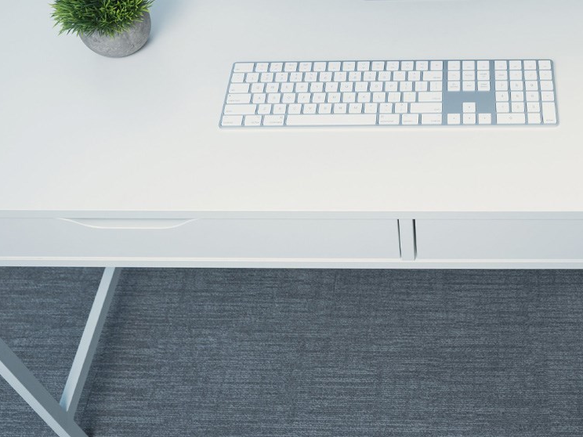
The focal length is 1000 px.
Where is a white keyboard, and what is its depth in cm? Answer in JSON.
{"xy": [392, 93], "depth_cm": 138.8}
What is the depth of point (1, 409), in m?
1.865
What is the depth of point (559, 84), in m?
1.406
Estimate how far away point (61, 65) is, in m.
1.452
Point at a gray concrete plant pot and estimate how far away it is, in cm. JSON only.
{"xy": [120, 40], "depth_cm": 142.6}
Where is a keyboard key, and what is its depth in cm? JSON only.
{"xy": [331, 120], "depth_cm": 135.6}
